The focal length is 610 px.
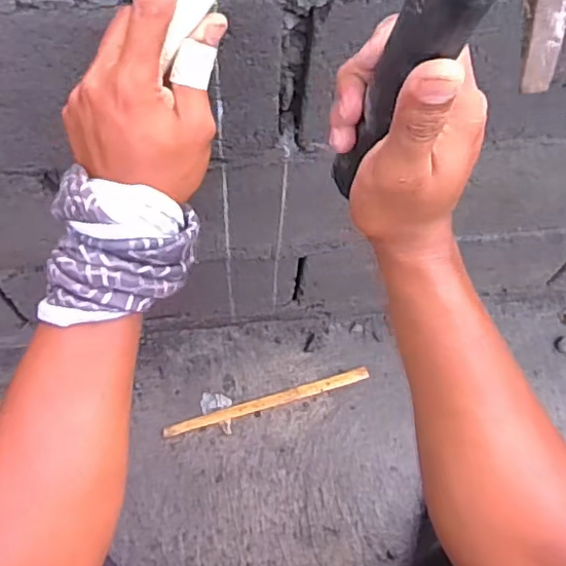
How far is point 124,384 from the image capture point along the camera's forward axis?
37.6cm

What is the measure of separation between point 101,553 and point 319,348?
68.1 cm

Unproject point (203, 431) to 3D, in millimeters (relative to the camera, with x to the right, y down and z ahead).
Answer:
(-125, 231, 948)

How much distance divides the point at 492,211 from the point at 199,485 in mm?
572

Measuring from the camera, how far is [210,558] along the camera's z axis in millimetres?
882

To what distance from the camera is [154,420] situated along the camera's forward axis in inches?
37.57

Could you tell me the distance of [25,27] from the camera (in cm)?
42.3

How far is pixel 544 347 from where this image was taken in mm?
1055

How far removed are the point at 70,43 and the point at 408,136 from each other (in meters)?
0.287

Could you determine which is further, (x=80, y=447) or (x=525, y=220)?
(x=525, y=220)

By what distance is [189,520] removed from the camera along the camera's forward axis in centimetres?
90.1

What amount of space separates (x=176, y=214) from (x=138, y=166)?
0.039 m

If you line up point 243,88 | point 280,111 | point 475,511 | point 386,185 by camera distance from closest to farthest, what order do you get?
point 386,185 → point 475,511 → point 243,88 → point 280,111

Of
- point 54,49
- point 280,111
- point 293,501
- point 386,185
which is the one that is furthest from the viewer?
point 293,501

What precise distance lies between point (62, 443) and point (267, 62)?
321 mm

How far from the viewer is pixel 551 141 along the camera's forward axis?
2.094 feet

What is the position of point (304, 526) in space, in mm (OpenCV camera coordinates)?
(30, 359, 913)

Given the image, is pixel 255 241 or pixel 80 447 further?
pixel 255 241

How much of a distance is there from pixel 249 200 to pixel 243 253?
0.403ft

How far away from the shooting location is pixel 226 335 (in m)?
1.017

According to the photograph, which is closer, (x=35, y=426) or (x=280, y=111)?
(x=35, y=426)

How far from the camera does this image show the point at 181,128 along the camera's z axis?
349mm

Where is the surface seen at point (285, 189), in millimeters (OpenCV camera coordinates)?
(1, -102, 657)
